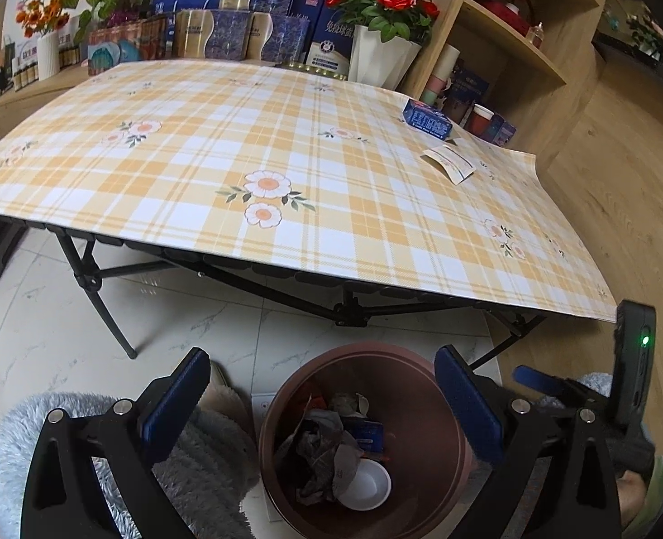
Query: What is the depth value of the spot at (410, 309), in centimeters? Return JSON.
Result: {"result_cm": 39.1}
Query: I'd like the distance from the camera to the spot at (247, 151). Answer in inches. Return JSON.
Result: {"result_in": 9.4}
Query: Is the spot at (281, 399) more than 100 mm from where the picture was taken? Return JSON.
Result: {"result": true}
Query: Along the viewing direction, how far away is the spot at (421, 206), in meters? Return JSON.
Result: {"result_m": 0.267}
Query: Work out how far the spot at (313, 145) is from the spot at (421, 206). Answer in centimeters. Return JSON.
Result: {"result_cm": 13.1}
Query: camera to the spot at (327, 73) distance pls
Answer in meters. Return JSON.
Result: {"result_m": 0.690}
